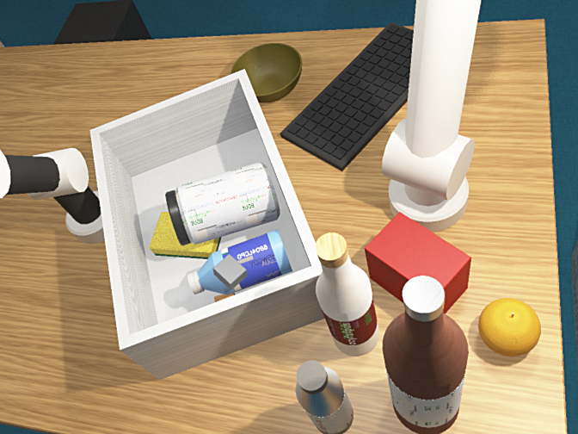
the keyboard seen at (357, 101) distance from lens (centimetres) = 93
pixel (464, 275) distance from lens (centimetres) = 69
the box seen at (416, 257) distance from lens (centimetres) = 69
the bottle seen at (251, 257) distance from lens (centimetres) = 74
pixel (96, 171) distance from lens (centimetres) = 82
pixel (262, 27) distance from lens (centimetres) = 241
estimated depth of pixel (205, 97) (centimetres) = 88
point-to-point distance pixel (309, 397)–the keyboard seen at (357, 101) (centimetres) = 52
